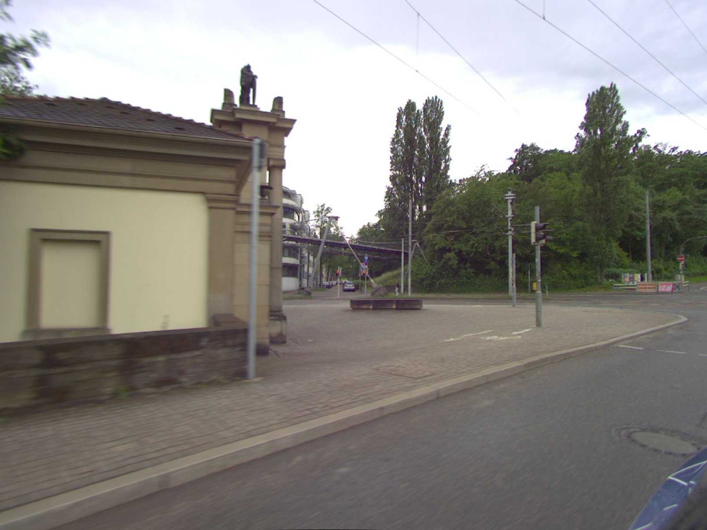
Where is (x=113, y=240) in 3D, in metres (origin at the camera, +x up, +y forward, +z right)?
(0.40, 7.29, -4.11)

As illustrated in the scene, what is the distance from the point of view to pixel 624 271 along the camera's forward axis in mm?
53859

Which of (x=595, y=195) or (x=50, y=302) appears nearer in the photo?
(x=50, y=302)

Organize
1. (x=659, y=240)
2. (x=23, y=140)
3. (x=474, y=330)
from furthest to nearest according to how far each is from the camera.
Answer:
(x=659, y=240)
(x=474, y=330)
(x=23, y=140)

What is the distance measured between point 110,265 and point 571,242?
165 feet

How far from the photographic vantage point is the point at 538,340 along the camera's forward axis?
29.3 feet

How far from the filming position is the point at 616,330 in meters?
10.7

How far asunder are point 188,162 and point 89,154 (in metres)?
1.58

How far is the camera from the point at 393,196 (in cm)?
7367

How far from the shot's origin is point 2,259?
6717mm

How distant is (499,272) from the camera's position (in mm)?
50694

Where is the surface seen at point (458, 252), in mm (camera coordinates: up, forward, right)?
(1484, 54221, 12671)

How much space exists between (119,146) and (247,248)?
6563mm

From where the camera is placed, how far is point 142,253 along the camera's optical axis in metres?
7.46

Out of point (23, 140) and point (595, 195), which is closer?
point (23, 140)

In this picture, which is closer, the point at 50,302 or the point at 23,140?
the point at 23,140

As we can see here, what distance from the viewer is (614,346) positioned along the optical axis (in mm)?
8855

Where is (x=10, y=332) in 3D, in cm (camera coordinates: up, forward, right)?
(-105, 674, -549)

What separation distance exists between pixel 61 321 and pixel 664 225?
72248 mm

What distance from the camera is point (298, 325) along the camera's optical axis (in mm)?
22273

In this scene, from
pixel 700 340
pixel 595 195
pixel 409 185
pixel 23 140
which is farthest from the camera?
pixel 409 185

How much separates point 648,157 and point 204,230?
9525cm

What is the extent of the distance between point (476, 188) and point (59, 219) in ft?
174
